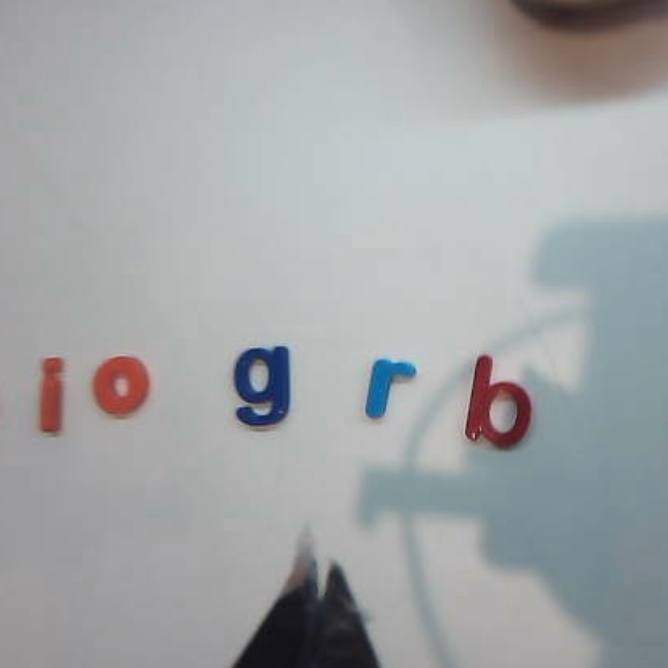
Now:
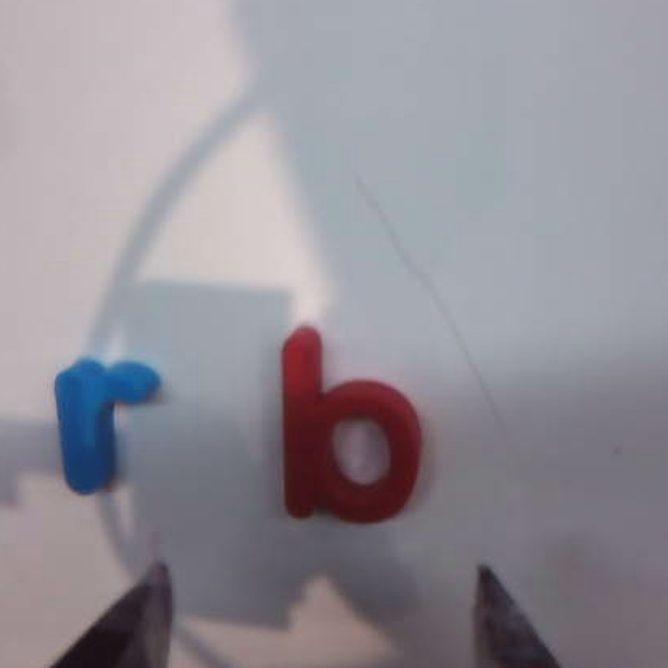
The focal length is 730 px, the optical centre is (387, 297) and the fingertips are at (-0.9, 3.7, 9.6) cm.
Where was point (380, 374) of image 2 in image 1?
[516, 381]
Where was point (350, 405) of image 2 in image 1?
[501, 391]
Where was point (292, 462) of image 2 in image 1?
[471, 413]
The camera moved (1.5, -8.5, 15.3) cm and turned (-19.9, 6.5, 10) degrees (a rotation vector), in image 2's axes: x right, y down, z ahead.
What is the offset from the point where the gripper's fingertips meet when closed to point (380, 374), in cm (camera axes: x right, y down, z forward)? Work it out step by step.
In image 1: (516, 381)
Lens distortion: small
Without the rotation = (516, 381) rotated by (19.9, -6.5, -10) degrees = (424, 109)
Shift in y = 109 - 374 = -265 px
Pixels from centre = 109 - 297 = -188 px
Depth = (focal length * move down - pixels from centre * move ahead) / shift = (730 * (-8.5) - (-188) * 15.3) / (-265) = (-6205 - (-2876.4)) / (-265) = -3328.6 / (-265) = 12.6 cm
Right of the camera = (x - centre x) * depth / focal length = (380 - 387) * 12.6 / 730 = -0.1 cm
Down from the camera = (y - centre y) * depth / focal length = (374 - 297) * 12.6 / 730 = 1.3 cm
Offset = (right, down, depth) - fingertips = (-0.1, 1.3, 12.6) - (-0.9, 3.7, 9.6) = (0.8, -2.4, 3.0) cm
Between the fingers? no
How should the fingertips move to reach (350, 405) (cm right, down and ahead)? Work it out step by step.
In image 1: (501, 391)
Lens distortion: small
Without the rotation = (501, 391) rotated by (19.9, -6.5, -10) degrees = (411, 121)
Shift in y = 121 - 405 = -284 px
Pixels from centre = 121 - 297 = -176 px
Depth = (focal length * move down - pixels from centre * move ahead) / shift = (730 * (-8.5) - (-176) * 15.3) / (-284) = (-6205 - (-2692.8)) / (-284) = -3512.2 / (-284) = 12.4 cm
Right of the camera = (x - centre x) * depth / focal length = (350 - 387) * 12.4 / 730 = -0.6 cm
Down from the camera = (y - centre y) * depth / focal length = (405 - 297) * 12.4 / 730 = 1.8 cm
Offset = (right, down, depth) - fingertips = (-0.6, 1.8, 12.4) - (-0.9, 3.7, 9.6) = (0.3, -1.9, 2.8) cm
Between the fingers? no
